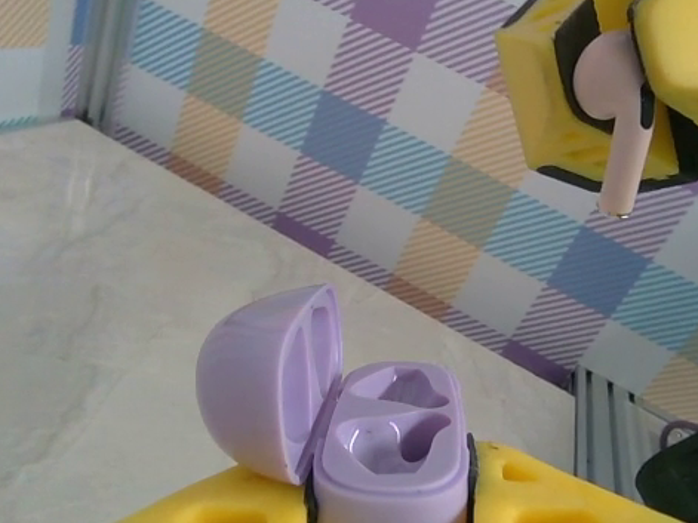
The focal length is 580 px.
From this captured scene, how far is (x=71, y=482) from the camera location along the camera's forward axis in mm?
366

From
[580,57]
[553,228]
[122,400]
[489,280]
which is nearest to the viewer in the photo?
[580,57]

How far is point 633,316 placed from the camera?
0.674m

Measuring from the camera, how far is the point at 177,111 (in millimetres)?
800

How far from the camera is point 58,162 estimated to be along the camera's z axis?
66.5 centimetres

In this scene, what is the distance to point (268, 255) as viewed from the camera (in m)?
0.668

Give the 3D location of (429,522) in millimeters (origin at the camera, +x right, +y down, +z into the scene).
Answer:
(9, 30, 66)

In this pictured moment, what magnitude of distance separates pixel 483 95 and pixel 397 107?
0.337 ft

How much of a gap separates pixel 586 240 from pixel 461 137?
0.190 metres

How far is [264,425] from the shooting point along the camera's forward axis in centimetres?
6.9

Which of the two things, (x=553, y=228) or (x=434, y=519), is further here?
(x=553, y=228)

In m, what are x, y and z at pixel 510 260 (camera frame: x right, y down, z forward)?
(0.199, -0.002, 0.705)

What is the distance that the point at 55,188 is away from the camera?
0.620 meters

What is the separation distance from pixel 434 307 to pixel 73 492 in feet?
1.631

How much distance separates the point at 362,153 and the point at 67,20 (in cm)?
39.3

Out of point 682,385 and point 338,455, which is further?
point 682,385

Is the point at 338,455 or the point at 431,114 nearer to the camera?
the point at 338,455

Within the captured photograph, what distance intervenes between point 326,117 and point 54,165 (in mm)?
312

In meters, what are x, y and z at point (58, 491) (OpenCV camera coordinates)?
(-0.174, 0.138, 0.359)

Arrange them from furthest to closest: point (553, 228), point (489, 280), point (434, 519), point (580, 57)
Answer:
point (489, 280)
point (553, 228)
point (580, 57)
point (434, 519)

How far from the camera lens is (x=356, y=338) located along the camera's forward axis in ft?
1.956

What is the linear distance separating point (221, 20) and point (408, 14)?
240 millimetres

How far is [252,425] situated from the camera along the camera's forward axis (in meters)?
0.070
